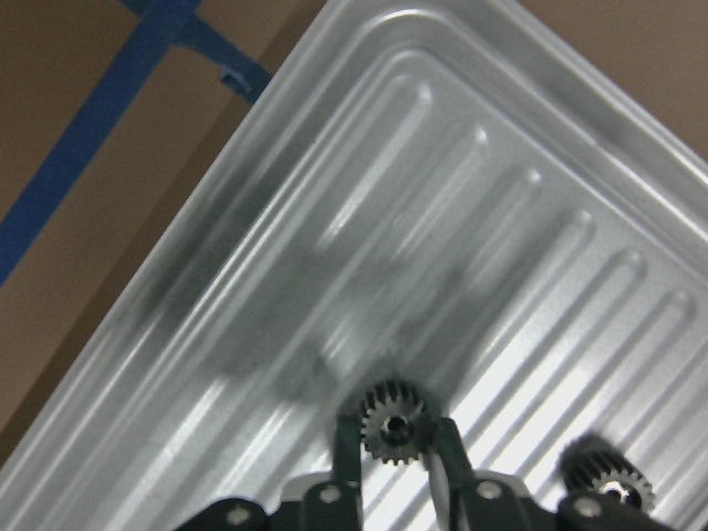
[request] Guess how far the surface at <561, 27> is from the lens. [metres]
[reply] Around 0.141 m.
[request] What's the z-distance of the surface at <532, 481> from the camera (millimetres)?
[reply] Approximately 160 mm.
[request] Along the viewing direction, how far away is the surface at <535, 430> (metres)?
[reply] The camera is 0.158 m from the surface at <535, 430>.
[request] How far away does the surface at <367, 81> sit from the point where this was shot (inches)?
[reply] Depth: 5.5 in.
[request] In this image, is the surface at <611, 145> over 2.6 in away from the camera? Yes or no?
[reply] yes
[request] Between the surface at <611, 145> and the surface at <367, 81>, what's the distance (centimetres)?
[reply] approx 7.1 cm
